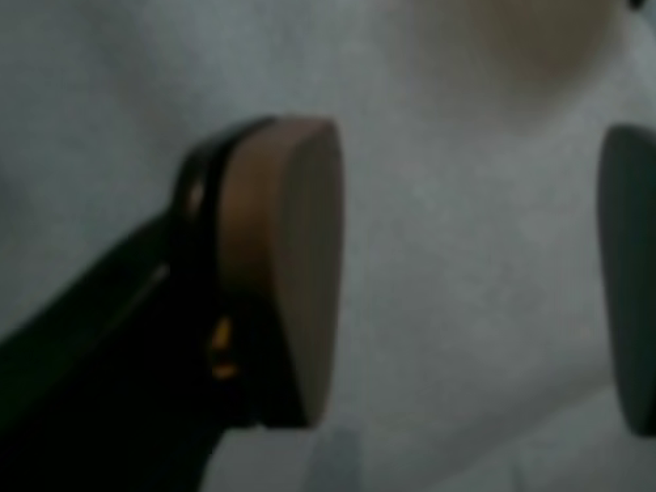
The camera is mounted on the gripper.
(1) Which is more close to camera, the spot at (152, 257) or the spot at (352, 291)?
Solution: The spot at (152, 257).
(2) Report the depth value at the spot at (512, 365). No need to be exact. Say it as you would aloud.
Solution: Twenty-one centimetres.
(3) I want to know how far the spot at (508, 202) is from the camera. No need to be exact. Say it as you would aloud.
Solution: Twenty-one centimetres.
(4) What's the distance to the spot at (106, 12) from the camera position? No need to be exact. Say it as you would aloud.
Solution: Twenty centimetres.
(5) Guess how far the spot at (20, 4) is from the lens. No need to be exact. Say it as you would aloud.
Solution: Twenty centimetres.
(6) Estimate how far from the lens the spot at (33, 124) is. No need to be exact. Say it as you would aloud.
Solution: Nineteen centimetres.
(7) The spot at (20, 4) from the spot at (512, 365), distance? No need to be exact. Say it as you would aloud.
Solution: Sixteen centimetres.
